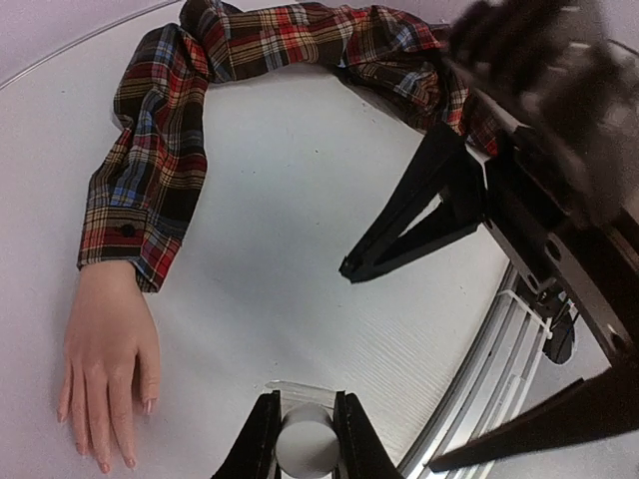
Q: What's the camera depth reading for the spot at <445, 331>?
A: 34.0cm
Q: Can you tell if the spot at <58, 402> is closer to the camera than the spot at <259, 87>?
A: yes
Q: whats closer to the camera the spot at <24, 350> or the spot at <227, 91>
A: the spot at <24, 350>
